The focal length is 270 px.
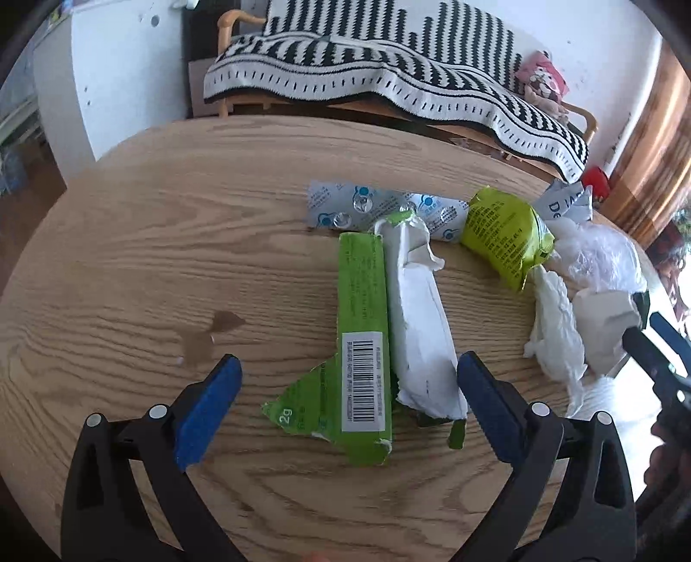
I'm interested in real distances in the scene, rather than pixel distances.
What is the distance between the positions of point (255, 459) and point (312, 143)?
27.1cm

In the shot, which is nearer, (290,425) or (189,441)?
(189,441)

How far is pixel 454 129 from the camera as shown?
2.699ft

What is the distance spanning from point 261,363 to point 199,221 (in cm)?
11.7

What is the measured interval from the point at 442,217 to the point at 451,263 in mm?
34

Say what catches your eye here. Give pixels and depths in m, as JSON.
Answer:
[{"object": "grey printed packet", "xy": [372, 210], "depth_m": 0.166}, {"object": "yellow-green snack bag", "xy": [505, 234], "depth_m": 0.156}, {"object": "round wooden table", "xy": [130, 268], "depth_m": 0.139}]

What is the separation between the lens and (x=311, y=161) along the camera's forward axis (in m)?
0.229

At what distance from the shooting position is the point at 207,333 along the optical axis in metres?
0.127

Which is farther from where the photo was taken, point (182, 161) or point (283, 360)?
point (182, 161)

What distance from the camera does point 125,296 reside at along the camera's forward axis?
127 mm

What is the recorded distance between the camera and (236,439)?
0.100 meters

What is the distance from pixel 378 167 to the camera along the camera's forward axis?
239 mm

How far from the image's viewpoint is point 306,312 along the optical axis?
143 millimetres

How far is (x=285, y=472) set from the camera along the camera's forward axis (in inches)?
3.74

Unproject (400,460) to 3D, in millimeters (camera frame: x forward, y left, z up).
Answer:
(105, -26, -87)

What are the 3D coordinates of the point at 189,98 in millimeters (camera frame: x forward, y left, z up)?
(1103, 943, 1085)

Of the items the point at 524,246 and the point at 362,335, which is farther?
the point at 524,246

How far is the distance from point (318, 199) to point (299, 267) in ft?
0.148
